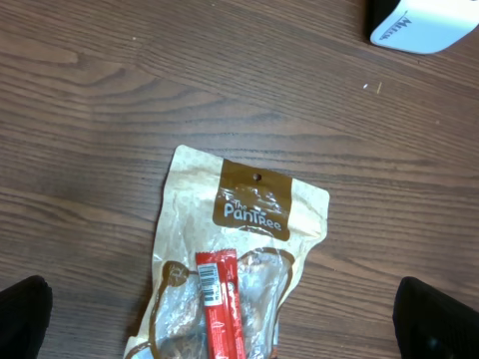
the barcode label separation from fingertips (centimeters): 17
axial distance tip to the tan snack pouch (centimeters): 17
the tan snack pouch horizontal side vs hand: right
